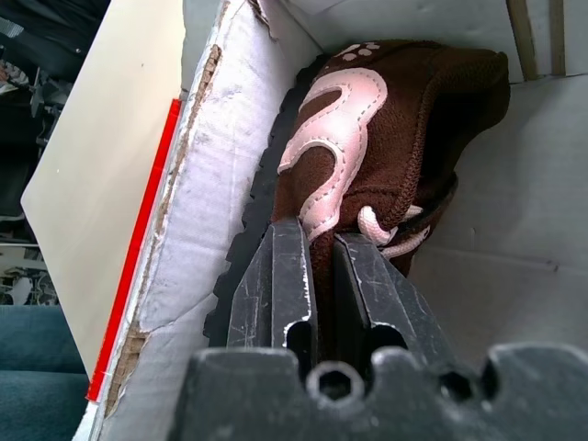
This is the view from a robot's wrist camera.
Comparing how far the point at column 259, row 219 and the point at column 131, row 176 are from the camera, the farther is the point at column 131, row 176.
Measured from the camera, the point at column 392, row 37 is 13.5 cm away.
The distance between the lens and the point at column 94, row 319 is 29.4 cm.
The depth of the point at column 373, row 110 is 10.3 cm.
Seen from the camera, the point at column 340, row 117 lies at a depth of 10.5 cm.
The camera sees the point at column 116, row 236 at a depth of 30.1 cm.
